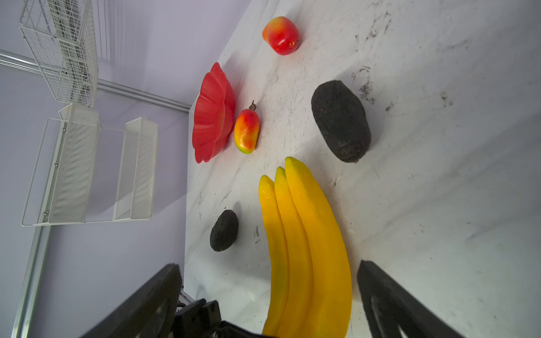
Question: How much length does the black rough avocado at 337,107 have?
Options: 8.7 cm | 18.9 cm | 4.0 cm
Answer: 8.7 cm

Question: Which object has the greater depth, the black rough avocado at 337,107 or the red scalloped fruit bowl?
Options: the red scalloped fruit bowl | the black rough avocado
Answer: the red scalloped fruit bowl

